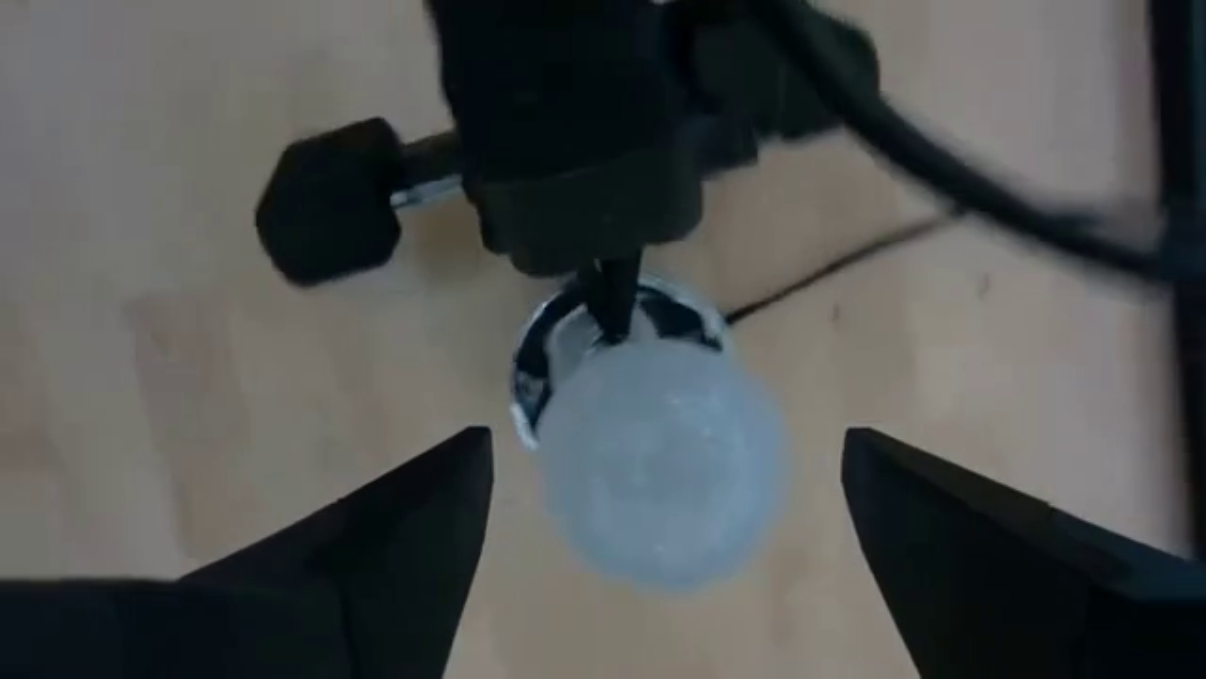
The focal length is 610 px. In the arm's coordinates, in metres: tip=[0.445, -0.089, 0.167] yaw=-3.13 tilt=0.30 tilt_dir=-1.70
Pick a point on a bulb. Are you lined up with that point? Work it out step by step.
Bulb: at (660, 434)
Spot straight below the gripper: (651, 421)
Gap right in the image ≈ 0.002 m
Gap up in the image ≈ -0.003 m
Image right, in the arm's axes = (cos(yaw), sin(yaw)) = (cos(-3.13), sin(-3.13)) = (-1.000, -0.012)
Image up, in the arm's axes = (-sin(yaw), cos(yaw)) = (0.012, -1.000)
Move = gap right * image right + gap up * image up = 0.002 * (-1.000, -0.012) + (-0.003) * (0.012, -1.000) = (-0.002, 0.003) m
Goal = tip + move = (0.445, -0.089) + (-0.002, 0.003) = (0.443, -0.086) m
Length of the move = sqrt((-0.002)^2 + 0.003^2) = 0.004 m
Lined up (within 0.02 m)? 0.004 < 0.02, so yes
